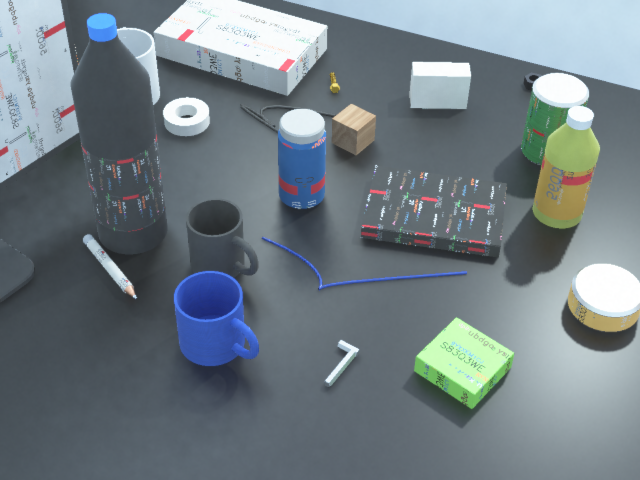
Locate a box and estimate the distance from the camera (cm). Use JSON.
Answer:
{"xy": [439, 85], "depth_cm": 149.8}

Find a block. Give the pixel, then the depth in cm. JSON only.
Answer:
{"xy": [353, 129], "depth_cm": 142.3}

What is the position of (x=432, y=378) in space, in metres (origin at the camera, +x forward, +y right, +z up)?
(1.166, 0.125, -0.154)

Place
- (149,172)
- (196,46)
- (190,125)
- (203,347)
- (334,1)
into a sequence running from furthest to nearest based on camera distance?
(334,1), (196,46), (190,125), (149,172), (203,347)

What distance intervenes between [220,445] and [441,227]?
40.8cm

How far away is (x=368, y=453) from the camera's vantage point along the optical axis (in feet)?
3.623

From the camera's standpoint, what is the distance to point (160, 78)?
61.78 inches

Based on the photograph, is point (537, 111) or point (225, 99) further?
point (225, 99)

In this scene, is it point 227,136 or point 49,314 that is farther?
point 227,136

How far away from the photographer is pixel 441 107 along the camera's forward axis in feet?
5.005

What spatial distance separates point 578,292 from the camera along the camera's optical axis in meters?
1.226

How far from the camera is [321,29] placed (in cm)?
159.1

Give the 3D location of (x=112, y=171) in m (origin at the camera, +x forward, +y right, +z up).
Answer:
(1.211, -0.240, 0.079)

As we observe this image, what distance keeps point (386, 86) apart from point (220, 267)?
458 millimetres

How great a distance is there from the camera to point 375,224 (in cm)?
132.4

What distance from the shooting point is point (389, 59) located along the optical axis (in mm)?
1614

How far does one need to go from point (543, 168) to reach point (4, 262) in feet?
2.223

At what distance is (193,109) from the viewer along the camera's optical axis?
1497mm

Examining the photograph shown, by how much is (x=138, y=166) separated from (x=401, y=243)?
345 millimetres
